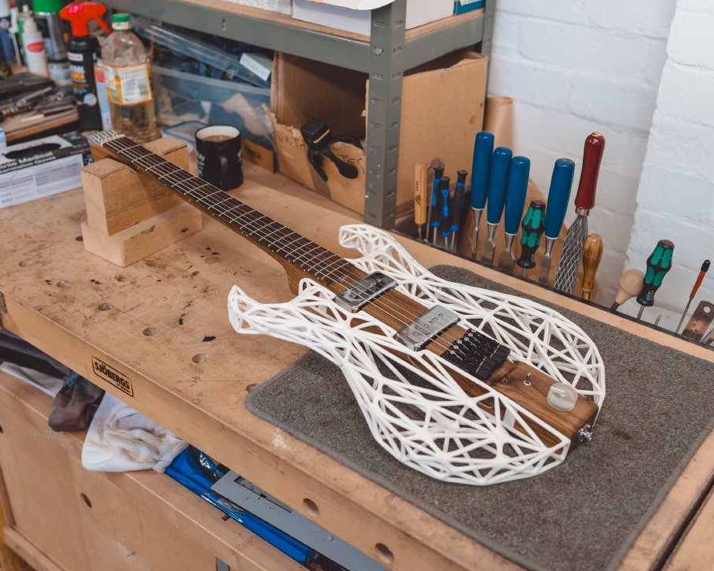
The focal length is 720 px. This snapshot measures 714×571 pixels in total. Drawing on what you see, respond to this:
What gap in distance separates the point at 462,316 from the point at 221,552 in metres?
0.45

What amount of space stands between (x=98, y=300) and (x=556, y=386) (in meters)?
0.60

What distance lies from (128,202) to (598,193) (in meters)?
0.79

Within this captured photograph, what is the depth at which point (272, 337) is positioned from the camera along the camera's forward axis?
0.90m

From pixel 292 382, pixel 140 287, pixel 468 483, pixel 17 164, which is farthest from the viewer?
pixel 17 164

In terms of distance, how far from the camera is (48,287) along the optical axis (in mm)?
984

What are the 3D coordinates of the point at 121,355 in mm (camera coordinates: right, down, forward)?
(-280, 84, 858)

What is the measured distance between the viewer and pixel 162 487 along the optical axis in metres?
1.01

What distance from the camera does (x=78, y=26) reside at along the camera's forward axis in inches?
54.7

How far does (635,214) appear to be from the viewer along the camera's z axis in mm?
1164

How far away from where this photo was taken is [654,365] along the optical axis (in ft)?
2.78

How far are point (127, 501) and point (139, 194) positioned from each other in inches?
17.9

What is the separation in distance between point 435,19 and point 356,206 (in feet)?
1.06

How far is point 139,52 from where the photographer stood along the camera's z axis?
1.38 meters

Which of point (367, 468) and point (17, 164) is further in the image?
point (17, 164)

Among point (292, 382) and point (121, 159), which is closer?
point (292, 382)

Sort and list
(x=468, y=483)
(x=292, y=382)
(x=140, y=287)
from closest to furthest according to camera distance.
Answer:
(x=468, y=483), (x=292, y=382), (x=140, y=287)

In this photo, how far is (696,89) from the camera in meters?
1.03

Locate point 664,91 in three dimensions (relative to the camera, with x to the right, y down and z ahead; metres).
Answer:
(0.45, -0.29, 1.06)

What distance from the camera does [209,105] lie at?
142cm

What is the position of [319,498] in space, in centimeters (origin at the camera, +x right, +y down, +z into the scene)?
(-4, 21, 73)

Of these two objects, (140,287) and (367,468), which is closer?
(367,468)

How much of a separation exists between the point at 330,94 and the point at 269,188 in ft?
0.76
